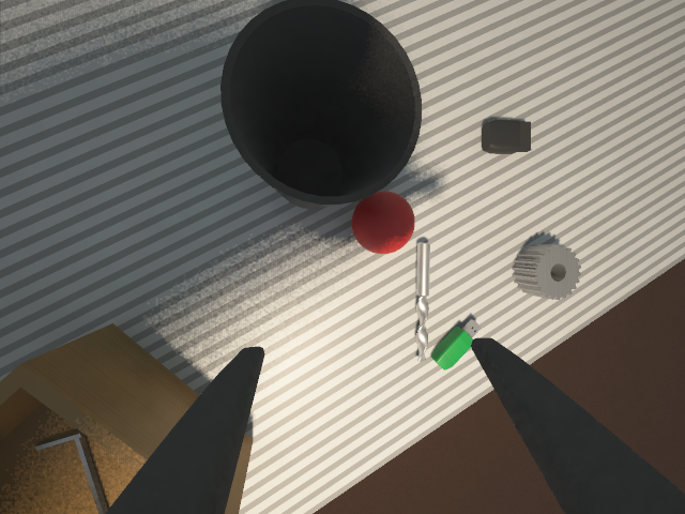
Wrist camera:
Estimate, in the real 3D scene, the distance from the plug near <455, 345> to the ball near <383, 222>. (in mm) 117 mm
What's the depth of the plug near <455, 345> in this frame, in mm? 214 mm
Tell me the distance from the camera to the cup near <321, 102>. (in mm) 155 mm
